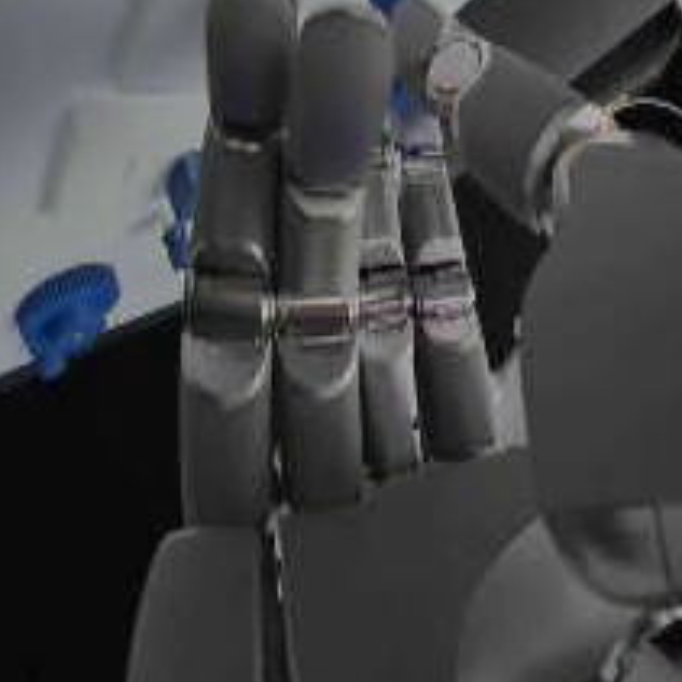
- Depth of pixel <121, 63> from the viewer?
a: 22.2 centimeters
b: 12.1 centimeters
c: 40.7 centimeters
- b
- Depth of pixel <143, 11> from the viewer?
a: 10.7 centimeters
b: 18.7 centimeters
c: 32.8 centimeters
d: 6.1 centimeters
- a
- depth of pixel <124, 308>
a: 31.3 centimeters
b: 45.8 centimeters
- a
- What's the distance between pixel <179, 185> and pixel <134, 79>?
a: 5.4 centimeters
b: 24.3 centimeters
c: 11.4 centimeters
d: 2.5 centimeters
- a
- Checking: how far is pixel <121, 63> from pixel <554, 33>?
a: 17.8 centimeters
b: 34.9 centimeters
c: 68.3 centimeters
- b
- Along the viewing direction, how far away is pixel <554, 33>?
a: 30.5 centimeters
b: 209.8 centimeters
c: 110.3 centimeters
d: 58.0 centimeters
- a
- What distance is pixel <179, 185> from the camera at?
a: 18.1 centimeters
b: 8.4 centimeters
c: 39.2 centimeters
d: 3.9 centimeters
- a
